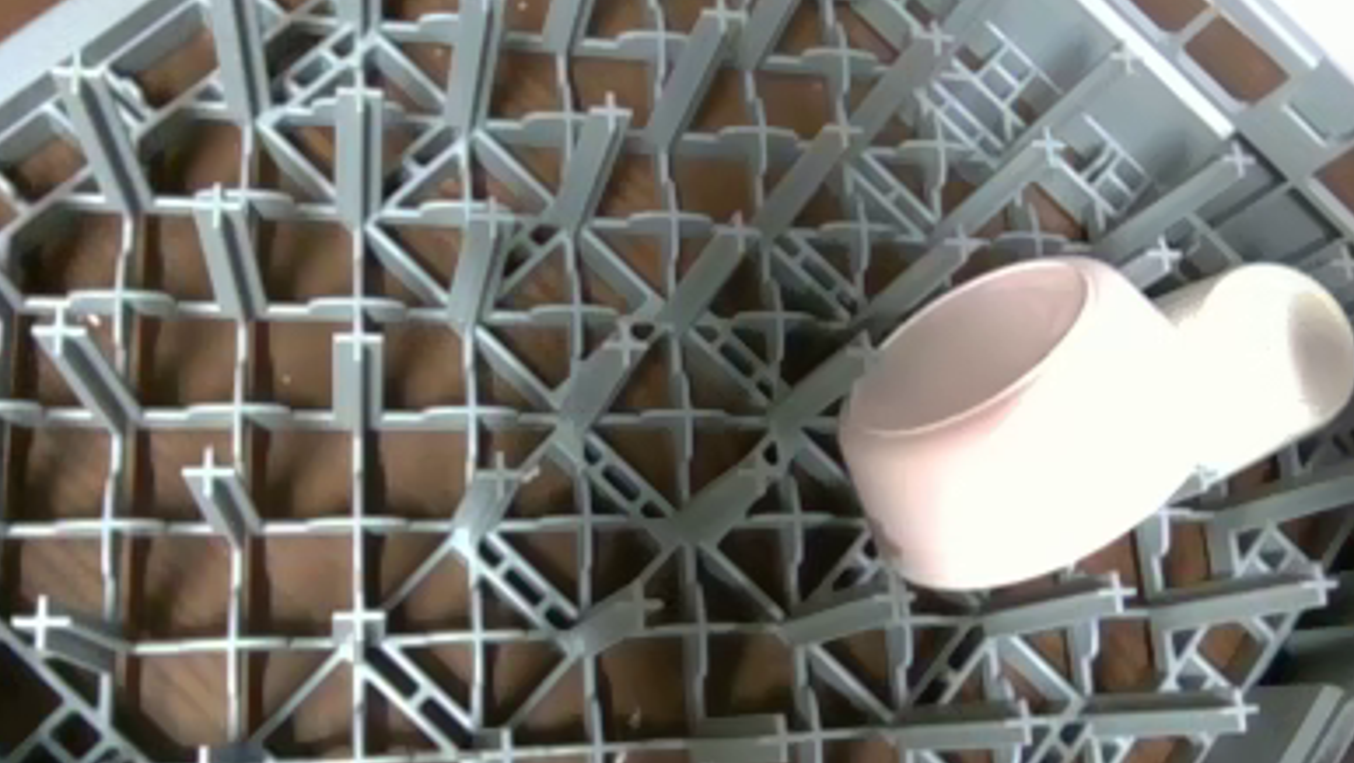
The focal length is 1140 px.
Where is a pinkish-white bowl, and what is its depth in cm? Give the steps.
Position in the image: (1012, 442)
Edges: (862, 501), (1178, 343)
Size in the image = sqrt((1178 - 862)^2 + (501 - 343)^2) = 353 px
True size ≈ 10.5 cm
Depth = focal length * true size / size in the image = 1140 * 10.5 / 353 = 33.9 cm
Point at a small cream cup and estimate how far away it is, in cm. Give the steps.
Position in the image: (1275, 358)
Edges: (1247, 264), (1284, 445)
Size in the image = sqrt((1284 - 1247)^2 + (445 - 264)^2) = 185 px
True size ≈ 6.2 cm
Depth = focal length * true size / size in the image = 1140 * 6.2 / 185 = 38.2 cm
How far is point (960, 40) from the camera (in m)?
0.483
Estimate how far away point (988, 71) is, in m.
0.484
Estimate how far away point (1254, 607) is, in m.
0.424
